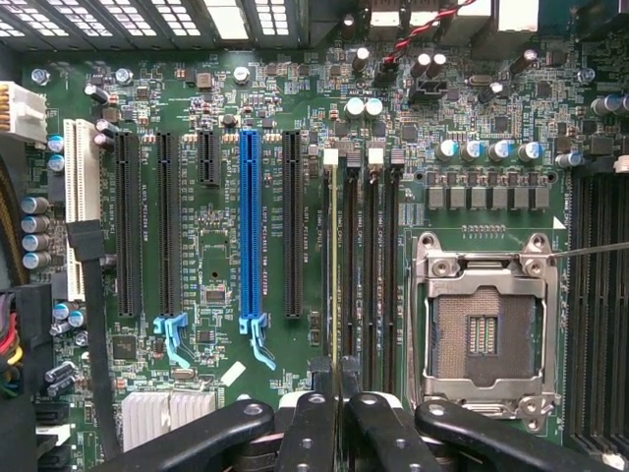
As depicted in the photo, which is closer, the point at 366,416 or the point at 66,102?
the point at 366,416

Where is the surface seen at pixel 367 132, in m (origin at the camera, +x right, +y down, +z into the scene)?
(0.027, -0.054, 0.192)

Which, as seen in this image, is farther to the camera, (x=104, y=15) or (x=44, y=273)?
(x=44, y=273)

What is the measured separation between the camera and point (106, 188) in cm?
19.4

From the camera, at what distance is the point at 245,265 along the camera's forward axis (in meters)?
0.188

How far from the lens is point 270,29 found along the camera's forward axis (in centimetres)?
17.2

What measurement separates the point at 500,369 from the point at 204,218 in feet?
0.549

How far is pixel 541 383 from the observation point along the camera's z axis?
19.3 centimetres

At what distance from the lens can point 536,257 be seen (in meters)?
0.190

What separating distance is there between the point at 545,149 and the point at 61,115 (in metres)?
0.243

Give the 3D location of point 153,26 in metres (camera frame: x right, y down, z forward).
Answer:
(-0.071, -0.095, 0.169)

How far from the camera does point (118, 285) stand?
18.9 centimetres

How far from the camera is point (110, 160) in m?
0.194

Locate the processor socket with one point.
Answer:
(486, 335)

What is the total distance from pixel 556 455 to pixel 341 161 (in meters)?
0.142

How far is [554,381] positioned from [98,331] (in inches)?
9.06

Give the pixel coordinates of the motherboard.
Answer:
(217, 247)

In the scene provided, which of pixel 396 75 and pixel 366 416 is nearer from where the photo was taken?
pixel 366 416

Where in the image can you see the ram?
(334, 276)

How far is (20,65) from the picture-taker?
0.626 ft
